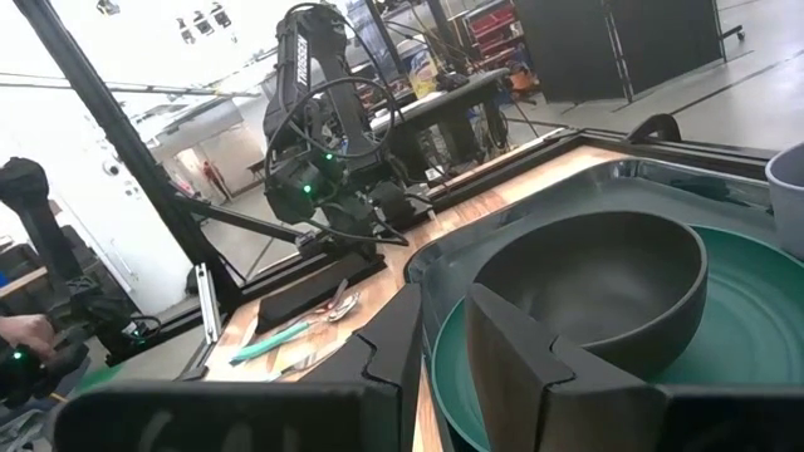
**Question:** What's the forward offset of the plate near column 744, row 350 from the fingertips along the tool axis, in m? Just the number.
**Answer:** 0.113

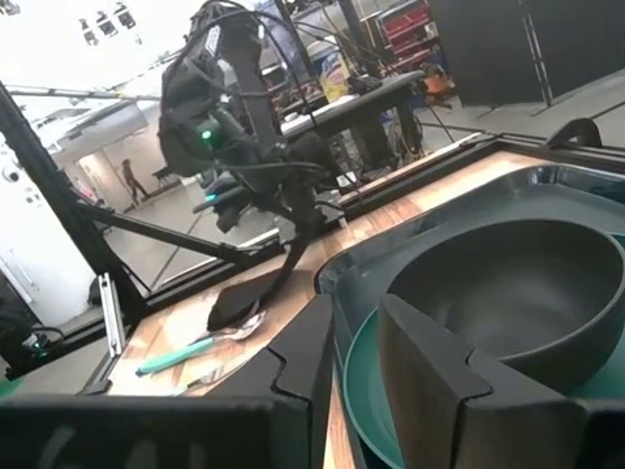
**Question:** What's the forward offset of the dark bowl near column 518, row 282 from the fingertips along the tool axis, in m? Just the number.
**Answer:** 0.196

